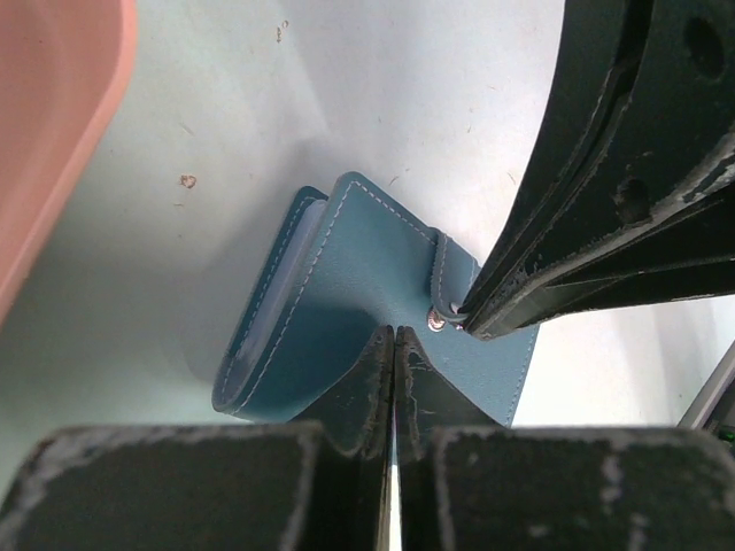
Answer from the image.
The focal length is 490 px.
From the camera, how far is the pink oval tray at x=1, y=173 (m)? about 0.117m
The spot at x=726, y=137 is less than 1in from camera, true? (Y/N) N
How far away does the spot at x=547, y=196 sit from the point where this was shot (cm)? about 10.9cm
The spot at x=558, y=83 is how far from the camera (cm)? about 9.9cm
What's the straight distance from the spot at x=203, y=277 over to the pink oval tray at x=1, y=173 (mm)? about 51mm
